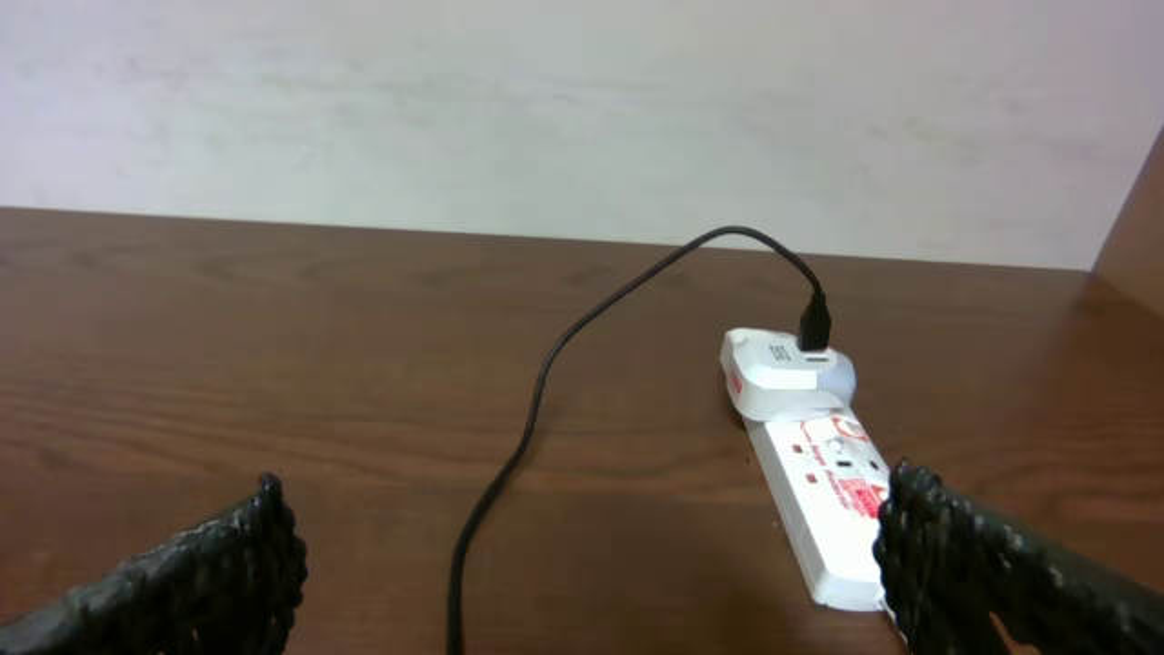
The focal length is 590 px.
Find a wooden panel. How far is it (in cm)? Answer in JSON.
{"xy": [1135, 230], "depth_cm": 58.0}
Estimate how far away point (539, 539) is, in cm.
29.1
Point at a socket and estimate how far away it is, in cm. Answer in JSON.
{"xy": [813, 453], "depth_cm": 31.5}
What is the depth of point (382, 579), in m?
0.27
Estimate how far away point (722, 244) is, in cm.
61.9
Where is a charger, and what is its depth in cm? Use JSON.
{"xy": [781, 357], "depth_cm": 33.9}
